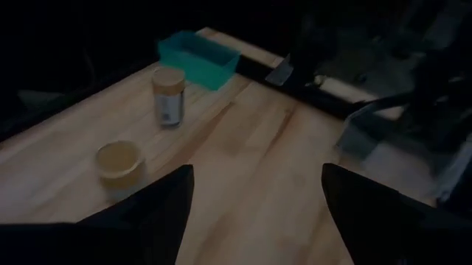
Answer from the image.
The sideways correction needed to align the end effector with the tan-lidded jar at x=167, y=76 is fourteen centimetres left.
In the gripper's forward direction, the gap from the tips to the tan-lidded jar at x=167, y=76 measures thirty-four centimetres.
